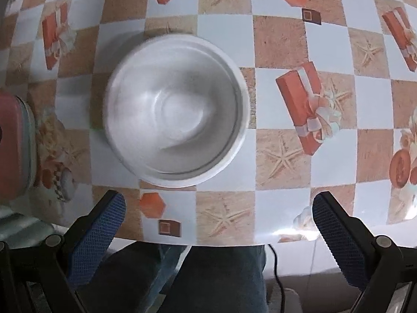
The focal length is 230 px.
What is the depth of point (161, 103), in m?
0.231
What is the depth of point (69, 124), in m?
0.240
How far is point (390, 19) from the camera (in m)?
0.240
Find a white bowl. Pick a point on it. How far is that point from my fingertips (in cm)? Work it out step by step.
Where the fingertips would meet: pixel (218, 189), depth ≈ 12.9 cm
White bowl: pixel (176, 110), depth ≈ 23.1 cm
Forward = object depth - fingertip depth = 23.1 - 12.9 = 10.2 cm
Right of the fingertips ≈ -4.2 cm
Down from the fingertips ≈ -5.2 cm
Total distance = √(forward² + right² + down²) = √(10.2² + (-4.2)² + (-5.2)²) = 12.2 cm
